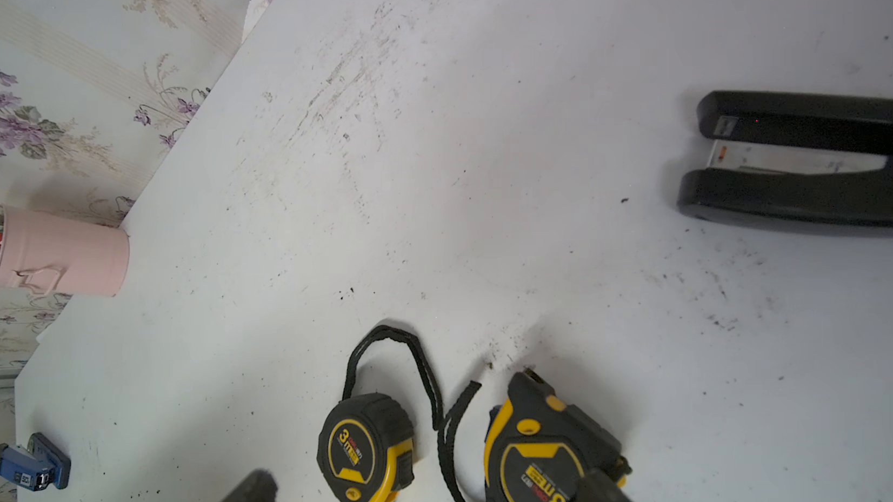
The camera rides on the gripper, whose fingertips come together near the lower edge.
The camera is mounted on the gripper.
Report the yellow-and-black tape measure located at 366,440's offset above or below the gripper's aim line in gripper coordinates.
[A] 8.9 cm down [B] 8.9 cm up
A

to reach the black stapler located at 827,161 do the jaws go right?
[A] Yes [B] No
A

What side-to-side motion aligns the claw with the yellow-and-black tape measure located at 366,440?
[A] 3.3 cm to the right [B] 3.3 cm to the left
B

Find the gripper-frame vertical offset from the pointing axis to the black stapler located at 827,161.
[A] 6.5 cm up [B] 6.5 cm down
A

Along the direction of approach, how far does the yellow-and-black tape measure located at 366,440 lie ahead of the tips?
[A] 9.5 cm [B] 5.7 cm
A

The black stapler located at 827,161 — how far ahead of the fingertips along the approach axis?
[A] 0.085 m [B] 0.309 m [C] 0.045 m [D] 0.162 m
A

